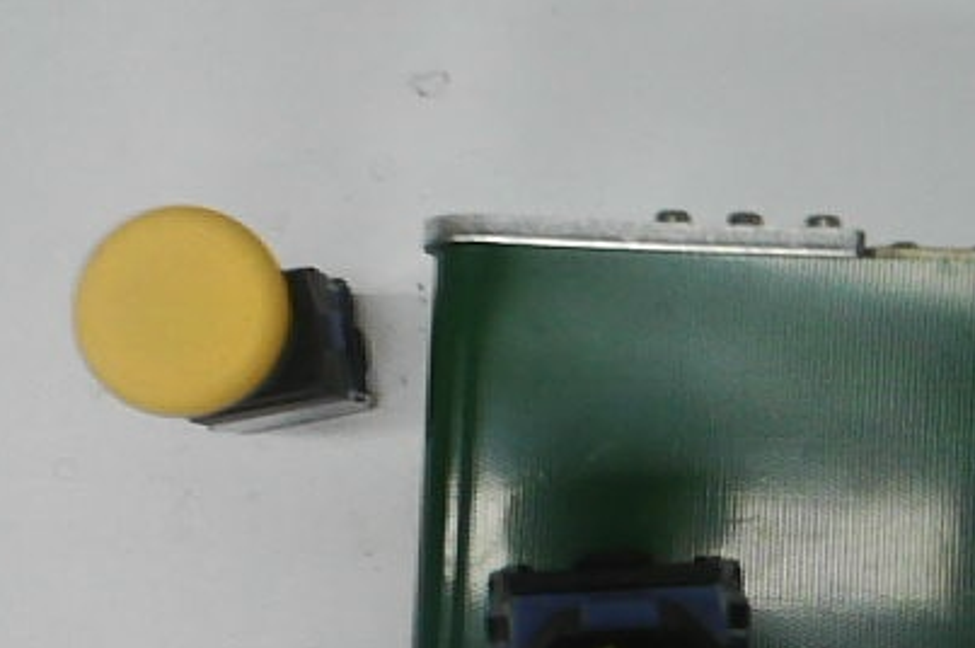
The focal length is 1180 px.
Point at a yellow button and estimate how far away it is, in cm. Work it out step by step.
Location: (180, 301)
Edge pixels: (76, 310), (289, 310)
Size in pixels = 289 - 76 = 213 px
Real size ~ 3.8 cm
Depth = focal length * real size / size in pixels = 1180 * 3.8 / 213 = 21.1 cm
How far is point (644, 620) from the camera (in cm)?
13.3
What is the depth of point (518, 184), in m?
0.287
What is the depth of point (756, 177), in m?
0.286
